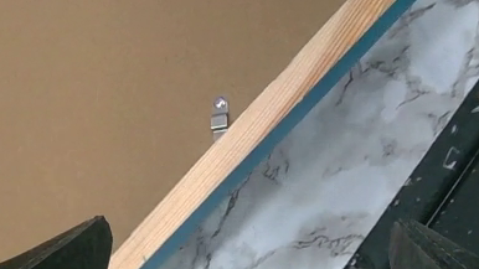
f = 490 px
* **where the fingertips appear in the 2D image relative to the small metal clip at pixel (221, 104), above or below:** Below
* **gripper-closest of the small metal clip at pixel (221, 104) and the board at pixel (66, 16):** The small metal clip
